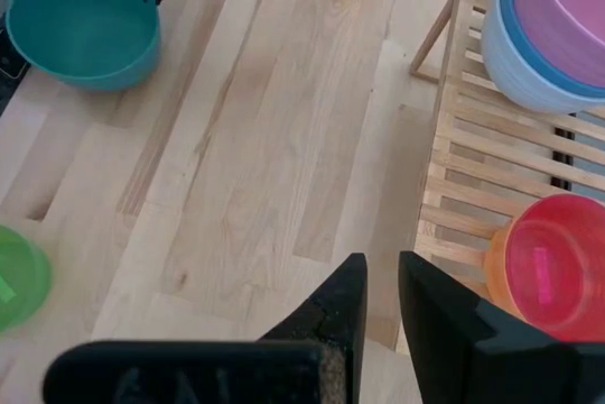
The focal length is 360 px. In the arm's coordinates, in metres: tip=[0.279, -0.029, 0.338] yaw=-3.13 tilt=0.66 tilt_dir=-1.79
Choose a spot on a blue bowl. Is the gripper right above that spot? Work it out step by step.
Blue bowl: pixel (569, 84)
Spot straight below the gripper: (302, 297)
Error right in the picture ≈ 0.181 m
Error up in the picture ≈ 0.152 m
Picture right, in the arm's axes = (cos(yaw), sin(yaw)) = (cos(-3.13), sin(-3.13)) = (-1.000, -0.012)
Picture up, in the arm's axes = (-sin(yaw), cos(yaw)) = (0.012, -1.000)
Move = error right · picture right + error up · picture up = 0.181 · (-1.000, -0.012) + 0.152 · (0.012, -1.000) = (-0.179, -0.154) m
Target = tip + move = (0.279, -0.029) + (-0.179, -0.154) = (0.100, -0.183) m
Length of the move = √((-0.179)² + (-0.154)²) = 0.236 m
Lined up (within 0.02 m)? 0.236 ≥ 0.02, so no
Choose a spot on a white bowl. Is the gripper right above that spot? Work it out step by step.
White bowl: pixel (524, 85)
Spot straight below the gripper: (302, 297)
Error right in the picture ≈ 0.162 m
Error up in the picture ≈ 0.165 m
Picture right, in the arm's axes = (cos(yaw), sin(yaw)) = (cos(-3.13), sin(-3.13)) = (-1.000, -0.012)
Picture up, in the arm's axes = (-sin(yaw), cos(yaw)) = (0.012, -1.000)
Move = error right · picture right + error up · picture up = 0.162 · (-1.000, -0.012) + 0.165 · (0.012, -1.000) = (-0.160, -0.167) m
Target = tip + move = (0.279, -0.029) + (-0.160, -0.167) = (0.119, -0.196) m
Length of the move = √((-0.160)² + (-0.167)²) = 0.231 m
Lined up (within 0.02 m)? 0.231 ≥ 0.02, so no
